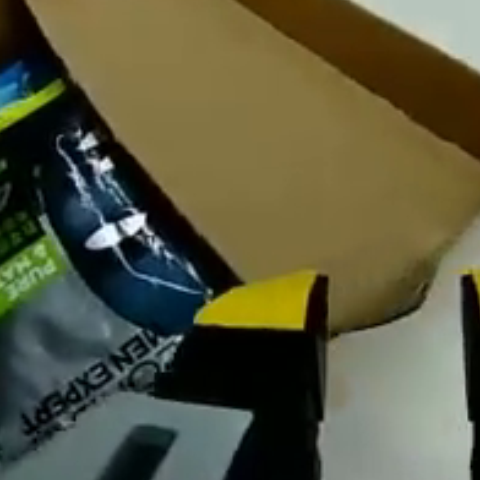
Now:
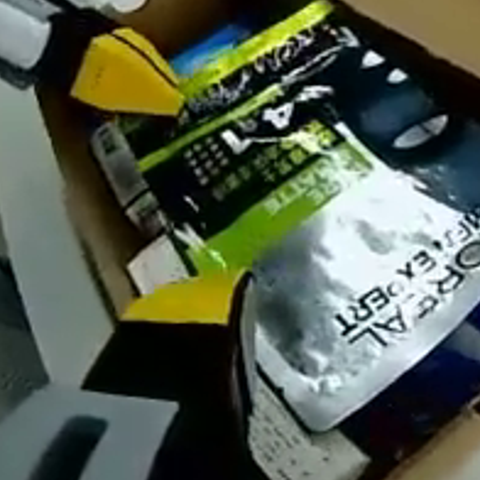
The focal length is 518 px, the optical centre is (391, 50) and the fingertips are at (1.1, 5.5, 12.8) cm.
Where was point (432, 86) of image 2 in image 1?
[130, 182]
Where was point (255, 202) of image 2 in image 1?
out of view
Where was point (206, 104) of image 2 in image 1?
out of view
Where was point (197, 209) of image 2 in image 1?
out of view
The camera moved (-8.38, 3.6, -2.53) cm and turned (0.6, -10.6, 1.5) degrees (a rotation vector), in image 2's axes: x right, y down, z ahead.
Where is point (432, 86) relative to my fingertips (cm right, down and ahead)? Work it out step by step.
Match in image 1: (130, 182)
Lens distortion: too large to triangulate
Depth by eye ≈ 21.4 cm
Right of the camera = (x - centre x) · depth / focal length = (432 - 391) · 21.4 / 518 = 1.7 cm
Down from the camera = (y - centre y) · depth / focal length = (86 - 50) · 21.4 / 518 = 1.5 cm
From the fingertips = (right, down, depth) - fingertips = (1.7, 1.5, 21.4) - (1.1, 5.5, 12.8) = (0.6, -4.0, 8.6) cm
Between the fingers? no
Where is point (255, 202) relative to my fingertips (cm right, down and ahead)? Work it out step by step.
Match in image 1: out of view, so can't triangulate
Depth by eye ≈ 17.7 cm
Right of the camera ≈ -4.9 cm
Down from the camera ≈ 5.5 cm
From the fingertips = (right, down, depth) - fingertips = (-4.9, 5.5, 17.7) - (1.1, 5.5, 12.8) = (-6.0, 0.0, 4.9) cm
Between the fingers? no
